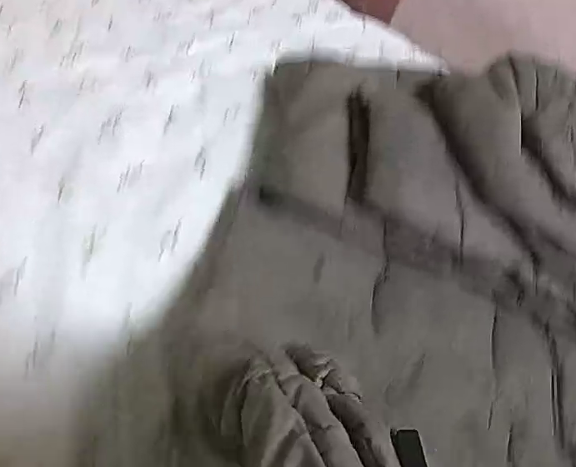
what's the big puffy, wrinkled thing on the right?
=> padded fabric, maybe a jacket or blanket
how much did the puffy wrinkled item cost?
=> can't tell from the photo
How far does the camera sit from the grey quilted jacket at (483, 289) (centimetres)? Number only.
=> 33.1
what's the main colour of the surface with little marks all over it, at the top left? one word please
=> white
